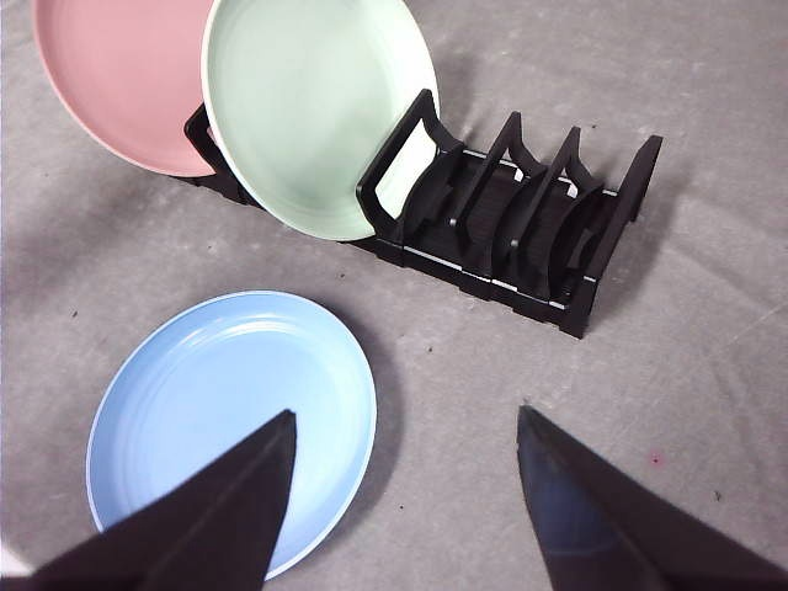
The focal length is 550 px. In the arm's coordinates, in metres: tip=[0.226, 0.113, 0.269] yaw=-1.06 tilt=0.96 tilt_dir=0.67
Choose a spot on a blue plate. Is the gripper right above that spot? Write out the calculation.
Blue plate: pixel (235, 408)
Spot straight below the gripper: (489, 570)
Offset right in the picture ≈ -0.169 m
Offset up in the picture ≈ 0.103 m
Picture right, in the arm's axes = (cos(yaw), sin(yaw)) = (cos(-1.06), sin(-1.06)) = (0.489, -0.872)
Picture up, in the arm's axes = (-sin(yaw), cos(yaw)) = (0.872, 0.489)
Move = offset right · picture right + offset up · picture up = -0.169 · (0.489, -0.872) + 0.103 · (0.872, 0.489) = (0.007, 0.198) m
Target = tip + move = (0.226, 0.113) + (0.007, 0.198) = (0.233, 0.311) m
Distance to move = √(0.007² + 0.198²) = 0.198 m
Lined up (within 0.02 m)? 0.198 ≥ 0.02, so no
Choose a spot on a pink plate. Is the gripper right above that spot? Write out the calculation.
Pink plate: pixel (112, 74)
Spot straight below the gripper: (489, 570)
Offset right in the picture ≈ -0.261 m
Offset up in the picture ≈ 0.341 m
Picture right, in the arm's axes = (cos(yaw), sin(yaw)) = (cos(-1.06), sin(-1.06)) = (0.489, -0.872)
Picture up, in the arm's axes = (-sin(yaw), cos(yaw)) = (0.872, 0.489)
Move = offset right · picture right + offset up · picture up = -0.261 · (0.489, -0.872) + 0.341 · (0.872, 0.489) = (0.170, 0.394) m
Target = tip + move = (0.226, 0.113) + (0.170, 0.394) = (0.396, 0.507) m
Distance to move = √(0.170² + 0.394²) = 0.429 m
Lined up (within 0.02 m)? 0.429 ≥ 0.02, so no
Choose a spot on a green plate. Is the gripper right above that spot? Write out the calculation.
Green plate: pixel (314, 111)
Spot straight below the gripper: (489, 570)
Offset right in the picture ≈ -0.097 m
Offset up in the picture ≈ 0.289 m
Picture right, in the arm's axes = (cos(yaw), sin(yaw)) = (cos(-1.06), sin(-1.06)) = (0.489, -0.872)
Picture up, in the arm's axes = (-sin(yaw), cos(yaw)) = (0.872, 0.489)
Move = offset right · picture right + offset up · picture up = -0.097 · (0.489, -0.872) + 0.289 · (0.872, 0.489) = (0.205, 0.226) m
Target = tip + move = (0.226, 0.113) + (0.205, 0.226) = (0.431, 0.339) m
Distance to move = √(0.205² + 0.226²) = 0.305 m
Lined up (within 0.02 m)? 0.305 ≥ 0.02, so no
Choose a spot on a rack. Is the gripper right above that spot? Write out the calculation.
Rack: pixel (493, 222)
Spot straight below the gripper: (489, 570)
Offset right in the picture ≈ 0.022 m
Offset up in the picture ≈ 0.228 m
Picture right, in the arm's axes = (cos(yaw), sin(yaw)) = (cos(-1.06), sin(-1.06)) = (0.489, -0.872)
Picture up, in the arm's axes = (-sin(yaw), cos(yaw)) = (0.872, 0.489)
Move = offset right · picture right + offset up · picture up = 0.022 · (0.489, -0.872) + 0.228 · (0.872, 0.489) = (0.210, 0.092) m
Target = tip + move = (0.226, 0.113) + (0.210, 0.092) = (0.436, 0.205) m
Distance to move = √(0.210² + 0.092²) = 0.229 m
Lined up (within 0.02 m)? 0.229 ≥ 0.02, so no
